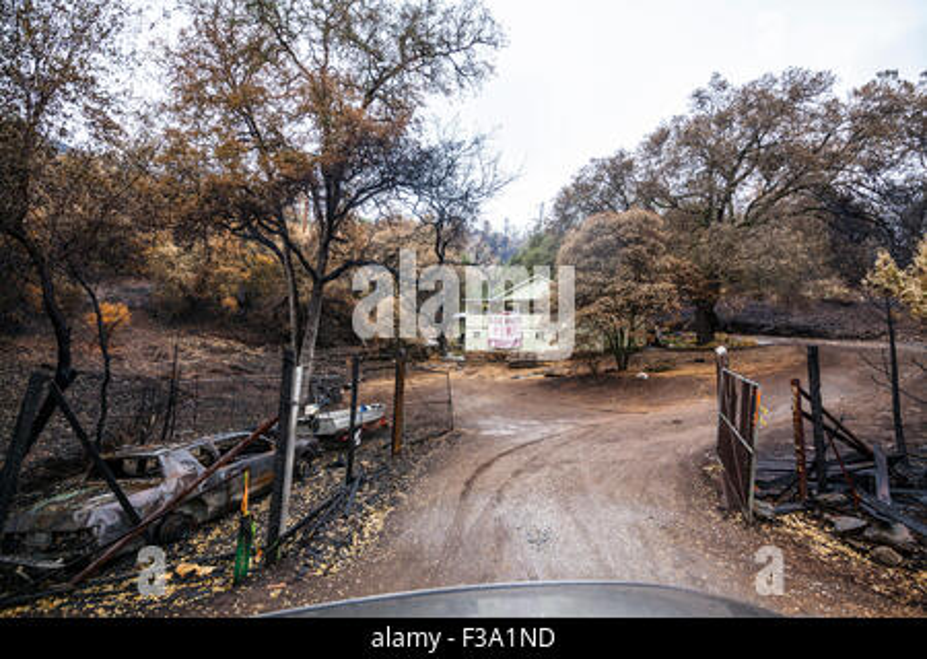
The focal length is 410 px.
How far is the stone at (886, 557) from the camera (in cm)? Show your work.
Edge pixels: (870, 551), (903, 562)
True size ≈ 38.6 cm
Size in pixels = sqrt((903 - 870)^2 + (562 - 551)^2) = 35 px
Distance = focal length * true size / size in pixels = 410 * 38.6 / 35 = 452.2 cm
